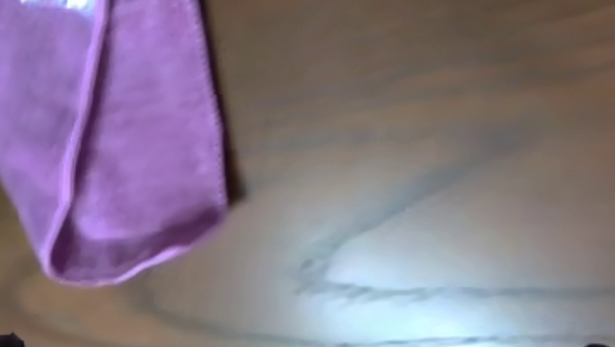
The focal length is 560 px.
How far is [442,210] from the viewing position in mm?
215

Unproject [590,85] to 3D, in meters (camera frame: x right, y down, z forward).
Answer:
(0.095, -0.030, 0.189)

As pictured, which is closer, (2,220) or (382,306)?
(382,306)

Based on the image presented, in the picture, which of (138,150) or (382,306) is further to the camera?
(138,150)

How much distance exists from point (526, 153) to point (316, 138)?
0.261 feet

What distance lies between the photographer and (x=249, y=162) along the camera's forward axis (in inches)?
9.47

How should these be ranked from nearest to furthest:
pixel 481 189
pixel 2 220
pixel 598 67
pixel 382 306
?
pixel 598 67
pixel 481 189
pixel 382 306
pixel 2 220

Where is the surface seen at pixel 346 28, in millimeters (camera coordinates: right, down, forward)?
(15, -55, 214)

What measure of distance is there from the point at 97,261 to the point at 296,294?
0.334ft

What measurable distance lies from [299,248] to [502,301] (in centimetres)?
8.4

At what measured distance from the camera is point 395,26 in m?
0.208

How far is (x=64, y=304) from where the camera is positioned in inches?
11.82

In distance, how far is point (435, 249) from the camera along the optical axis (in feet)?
0.720

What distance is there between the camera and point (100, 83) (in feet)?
0.830

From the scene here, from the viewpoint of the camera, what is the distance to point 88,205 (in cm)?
27.0

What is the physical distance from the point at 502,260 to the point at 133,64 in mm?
175

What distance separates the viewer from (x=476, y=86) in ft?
0.663

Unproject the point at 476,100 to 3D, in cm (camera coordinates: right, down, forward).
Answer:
(6.1, -2.6, 20.3)

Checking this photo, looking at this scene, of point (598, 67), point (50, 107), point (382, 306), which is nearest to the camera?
point (598, 67)

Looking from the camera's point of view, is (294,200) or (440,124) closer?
(440,124)

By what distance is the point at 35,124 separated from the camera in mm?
258

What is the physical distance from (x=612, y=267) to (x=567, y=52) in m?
0.077

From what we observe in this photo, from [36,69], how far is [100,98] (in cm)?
3.2
